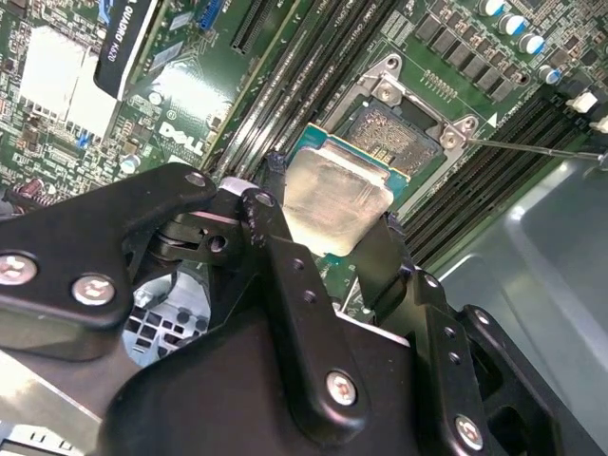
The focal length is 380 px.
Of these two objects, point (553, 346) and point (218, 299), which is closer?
point (218, 299)

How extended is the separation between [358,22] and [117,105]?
0.427 ft

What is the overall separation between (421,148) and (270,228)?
142mm

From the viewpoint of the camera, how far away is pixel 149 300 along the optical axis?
0.300 metres

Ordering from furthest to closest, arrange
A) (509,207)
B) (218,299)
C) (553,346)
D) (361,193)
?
(509,207)
(553,346)
(361,193)
(218,299)

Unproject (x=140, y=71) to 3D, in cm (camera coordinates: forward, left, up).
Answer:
(12.9, 5.6, 5.3)

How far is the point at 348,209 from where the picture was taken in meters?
0.147

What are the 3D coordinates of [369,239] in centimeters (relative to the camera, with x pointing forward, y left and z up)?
(15.1, -2.7, -0.5)

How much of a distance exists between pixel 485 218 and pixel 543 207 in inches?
1.27

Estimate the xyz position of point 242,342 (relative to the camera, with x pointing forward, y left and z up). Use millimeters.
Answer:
(69, 11, -21)

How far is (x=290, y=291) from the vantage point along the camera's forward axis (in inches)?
3.01

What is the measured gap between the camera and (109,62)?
12.6 cm

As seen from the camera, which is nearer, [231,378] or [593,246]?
[231,378]

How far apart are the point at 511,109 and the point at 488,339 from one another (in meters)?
0.150

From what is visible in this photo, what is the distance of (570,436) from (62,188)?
0.877 feet

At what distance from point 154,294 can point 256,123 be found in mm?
171

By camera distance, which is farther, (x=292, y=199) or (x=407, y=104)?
(x=407, y=104)

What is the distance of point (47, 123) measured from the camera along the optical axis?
8.24 inches

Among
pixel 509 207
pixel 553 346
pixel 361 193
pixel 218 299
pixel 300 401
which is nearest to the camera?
pixel 300 401

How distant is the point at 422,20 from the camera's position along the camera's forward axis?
17.7cm

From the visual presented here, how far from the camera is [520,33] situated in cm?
17.9

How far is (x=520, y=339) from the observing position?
7.60 inches

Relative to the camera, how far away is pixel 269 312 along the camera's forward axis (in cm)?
7.7
